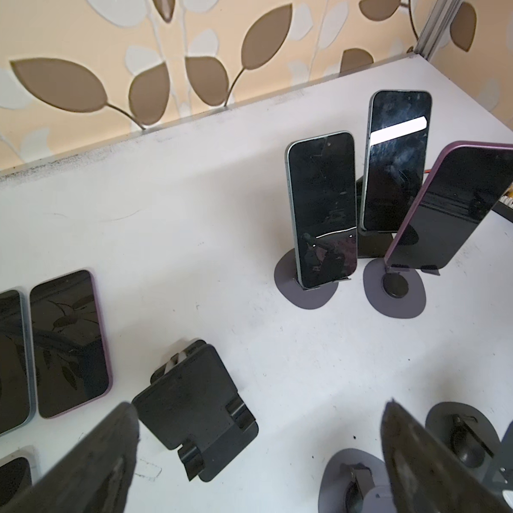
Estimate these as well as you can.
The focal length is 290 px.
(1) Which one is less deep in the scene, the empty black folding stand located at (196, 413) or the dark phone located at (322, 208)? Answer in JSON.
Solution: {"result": "empty black folding stand"}
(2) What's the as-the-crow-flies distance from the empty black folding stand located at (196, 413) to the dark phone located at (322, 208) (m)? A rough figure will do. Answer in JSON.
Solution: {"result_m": 0.21}
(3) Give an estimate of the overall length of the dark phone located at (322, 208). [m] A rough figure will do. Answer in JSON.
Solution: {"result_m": 0.15}
